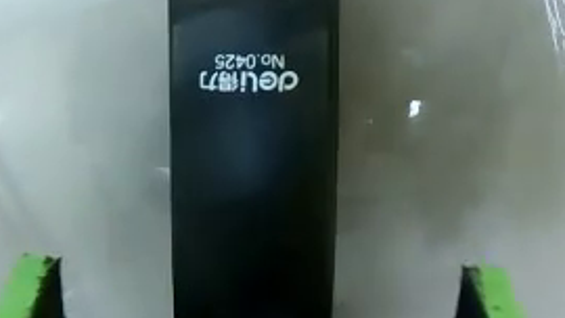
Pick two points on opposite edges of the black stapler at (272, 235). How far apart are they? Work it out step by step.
True span ≈ 2.7 cm
Opposite edges: (172, 235), (335, 235)
Apparent span = 335 - 172 = 163 px
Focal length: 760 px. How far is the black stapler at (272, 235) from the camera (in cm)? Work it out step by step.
Distance from the camera = focal length · true span / apparent span = 760 · 2.7 / 163 = 12.6 cm
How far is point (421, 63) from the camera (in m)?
0.162
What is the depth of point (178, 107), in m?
0.130
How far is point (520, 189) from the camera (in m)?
0.169
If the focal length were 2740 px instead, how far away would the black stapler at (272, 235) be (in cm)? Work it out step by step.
Distance from the camera = focal length · true span / apparent span = 2740 · 2.7 / 163 = 45.4 cm
